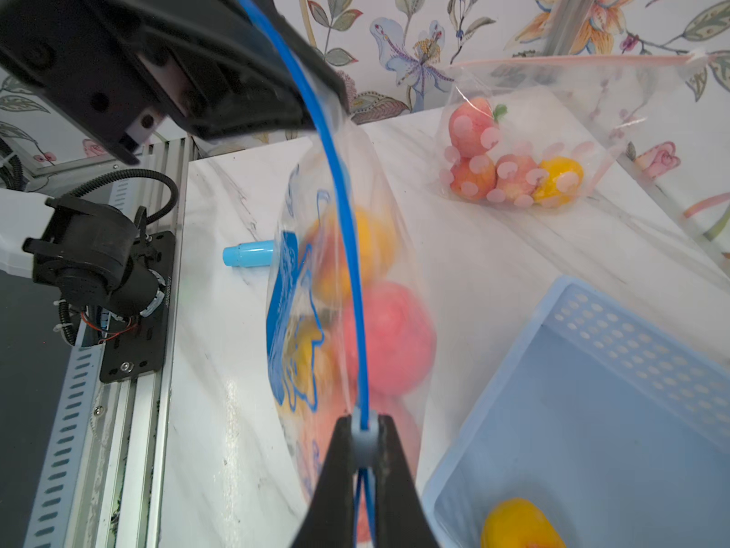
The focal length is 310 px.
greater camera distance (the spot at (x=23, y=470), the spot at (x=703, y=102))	The spot at (x=703, y=102)
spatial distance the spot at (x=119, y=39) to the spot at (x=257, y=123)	4 cm
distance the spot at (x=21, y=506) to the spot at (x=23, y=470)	3 cm
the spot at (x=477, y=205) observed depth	47 cm
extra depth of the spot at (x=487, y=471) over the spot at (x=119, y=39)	22 cm
